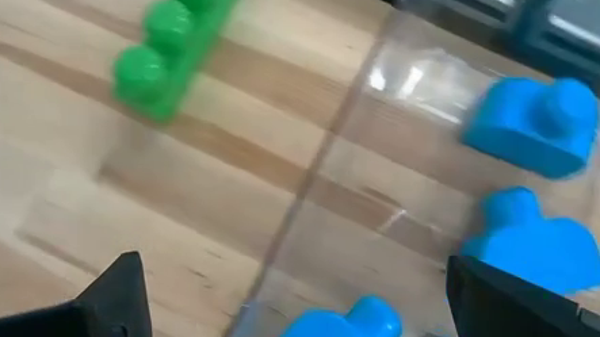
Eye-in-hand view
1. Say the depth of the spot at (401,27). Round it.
11 inches
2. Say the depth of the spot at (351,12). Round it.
11 inches
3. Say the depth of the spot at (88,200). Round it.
10 inches
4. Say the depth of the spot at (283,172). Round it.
10 inches
